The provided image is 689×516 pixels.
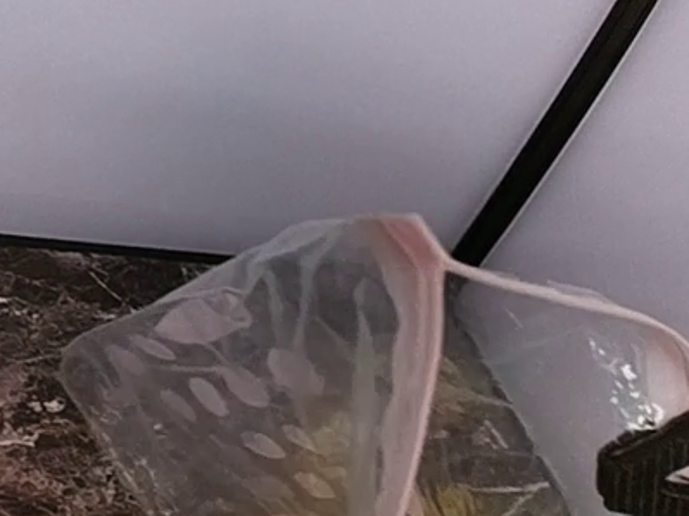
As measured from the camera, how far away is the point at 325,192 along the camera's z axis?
0.63m

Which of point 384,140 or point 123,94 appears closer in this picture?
point 123,94

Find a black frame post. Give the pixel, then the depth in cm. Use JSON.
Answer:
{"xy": [613, 33], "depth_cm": 58.6}

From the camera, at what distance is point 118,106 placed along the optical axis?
0.47 m

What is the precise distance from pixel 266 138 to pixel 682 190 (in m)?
0.42

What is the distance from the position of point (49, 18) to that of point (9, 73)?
0.190ft

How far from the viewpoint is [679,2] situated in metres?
0.54

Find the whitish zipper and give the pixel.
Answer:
(406, 344)

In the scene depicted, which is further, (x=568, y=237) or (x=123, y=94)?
(x=568, y=237)

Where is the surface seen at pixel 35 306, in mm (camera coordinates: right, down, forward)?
(-258, 42, 449)

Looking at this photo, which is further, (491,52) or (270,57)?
(491,52)

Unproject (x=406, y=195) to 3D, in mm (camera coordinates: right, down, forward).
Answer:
(71, -71, 672)

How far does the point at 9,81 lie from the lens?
41.6 cm

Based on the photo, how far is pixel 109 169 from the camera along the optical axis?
50.9cm

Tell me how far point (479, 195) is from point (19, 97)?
0.53 meters

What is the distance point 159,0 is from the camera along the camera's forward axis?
423mm

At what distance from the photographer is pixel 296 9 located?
0.47m

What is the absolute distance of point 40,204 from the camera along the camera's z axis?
1.651ft

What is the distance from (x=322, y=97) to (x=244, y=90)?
0.08 metres
